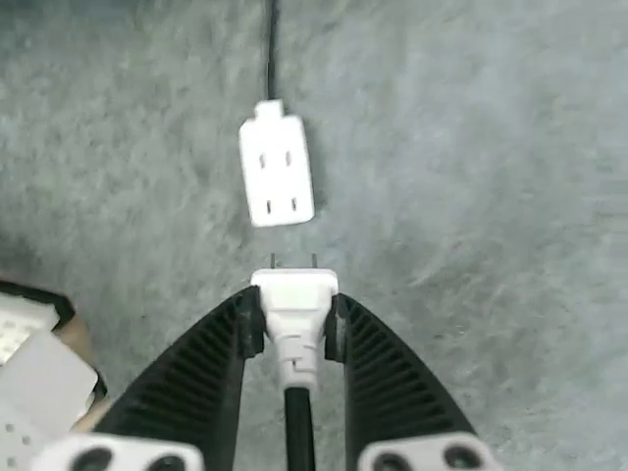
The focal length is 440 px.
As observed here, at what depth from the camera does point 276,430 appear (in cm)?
28.8

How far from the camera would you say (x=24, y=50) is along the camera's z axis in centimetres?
19.3

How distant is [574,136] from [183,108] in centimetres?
20.1

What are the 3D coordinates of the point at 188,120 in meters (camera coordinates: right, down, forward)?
(-0.064, -0.055, 0.211)

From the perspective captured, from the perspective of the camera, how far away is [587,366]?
0.296 meters

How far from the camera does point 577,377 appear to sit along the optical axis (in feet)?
0.979

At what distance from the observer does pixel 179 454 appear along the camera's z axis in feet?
0.237

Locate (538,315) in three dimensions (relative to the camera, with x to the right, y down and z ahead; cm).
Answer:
(13.3, 4.9, 27.6)

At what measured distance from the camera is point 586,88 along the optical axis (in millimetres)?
227

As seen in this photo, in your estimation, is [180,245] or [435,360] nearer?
[180,245]

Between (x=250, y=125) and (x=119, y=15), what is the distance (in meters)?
0.072

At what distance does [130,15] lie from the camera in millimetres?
192

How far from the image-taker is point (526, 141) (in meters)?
0.234

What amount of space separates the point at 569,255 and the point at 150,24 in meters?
0.254

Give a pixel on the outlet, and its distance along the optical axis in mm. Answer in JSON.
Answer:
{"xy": [277, 176], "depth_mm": 205}

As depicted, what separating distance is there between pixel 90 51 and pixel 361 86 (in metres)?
0.123
